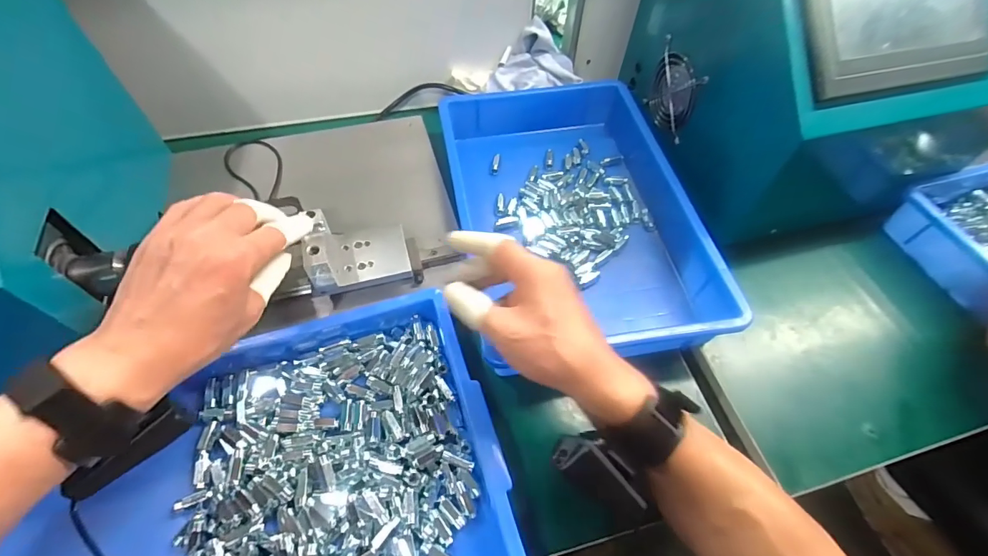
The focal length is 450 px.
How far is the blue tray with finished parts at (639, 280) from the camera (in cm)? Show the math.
Endpoints: (505, 93), (652, 353)
Real size ≈ 33.2 cm
Size in pixels = sqrt((652 - 505)^2 + (353 - 93)^2) = 299 px
Depth = focal length * real size / size in pixels = 450 * 33.2 / 299 = 50.0 cm
